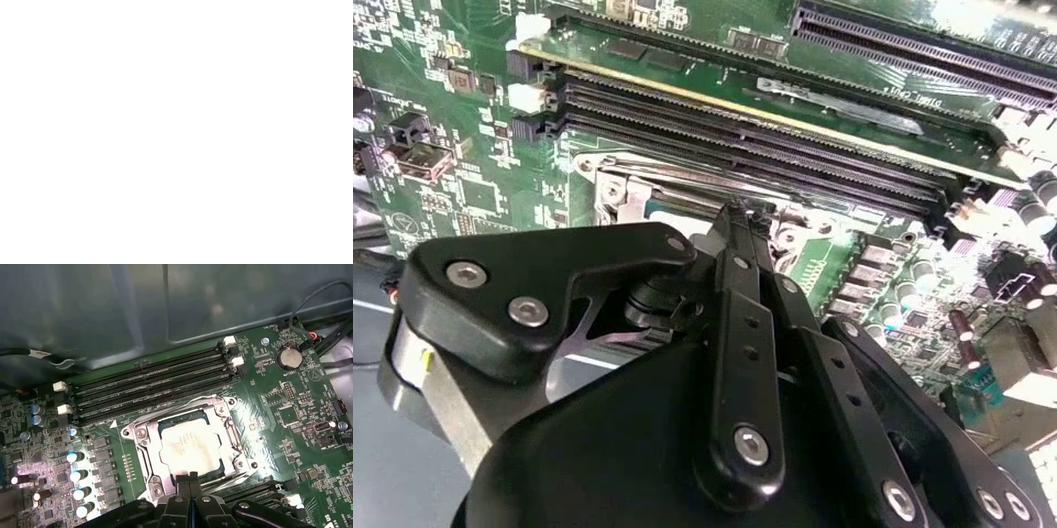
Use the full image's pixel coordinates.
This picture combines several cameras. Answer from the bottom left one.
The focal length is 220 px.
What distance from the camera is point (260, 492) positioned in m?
0.173

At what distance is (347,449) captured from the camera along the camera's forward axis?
186mm

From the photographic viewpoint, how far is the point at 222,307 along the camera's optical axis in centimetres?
16.6

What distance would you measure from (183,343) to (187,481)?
120mm

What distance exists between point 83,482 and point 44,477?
3.2 centimetres

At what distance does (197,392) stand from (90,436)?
0.098 meters

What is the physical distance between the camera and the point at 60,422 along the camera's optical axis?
0.553 feet

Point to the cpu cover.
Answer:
[144, 450]

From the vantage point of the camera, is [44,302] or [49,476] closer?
[44,302]

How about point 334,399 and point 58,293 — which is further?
point 334,399

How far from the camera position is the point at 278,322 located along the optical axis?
0.212 metres

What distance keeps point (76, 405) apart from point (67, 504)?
0.078 meters

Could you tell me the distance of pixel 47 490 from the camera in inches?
6.69

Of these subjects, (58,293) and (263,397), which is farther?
(263,397)

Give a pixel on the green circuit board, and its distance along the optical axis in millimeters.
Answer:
(287, 413), 192 millimeters

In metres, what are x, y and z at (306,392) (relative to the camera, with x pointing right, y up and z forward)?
(0.120, 0.006, 0.197)

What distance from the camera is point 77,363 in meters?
0.185

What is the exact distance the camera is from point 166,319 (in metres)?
0.160

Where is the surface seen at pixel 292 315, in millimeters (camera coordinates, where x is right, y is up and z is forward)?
(104, 74, 193)
